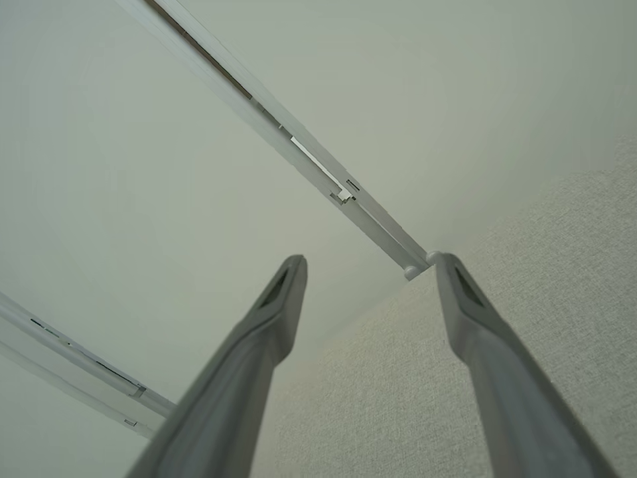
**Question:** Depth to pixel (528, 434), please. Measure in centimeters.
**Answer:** 5.4 centimeters

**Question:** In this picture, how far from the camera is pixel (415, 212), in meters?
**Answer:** 0.720 meters

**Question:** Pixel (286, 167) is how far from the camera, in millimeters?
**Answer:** 742 millimeters

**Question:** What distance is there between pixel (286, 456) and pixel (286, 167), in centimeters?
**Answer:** 54.2 centimeters

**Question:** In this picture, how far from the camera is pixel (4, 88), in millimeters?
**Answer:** 775 millimeters

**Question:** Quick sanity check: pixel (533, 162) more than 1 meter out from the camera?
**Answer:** no

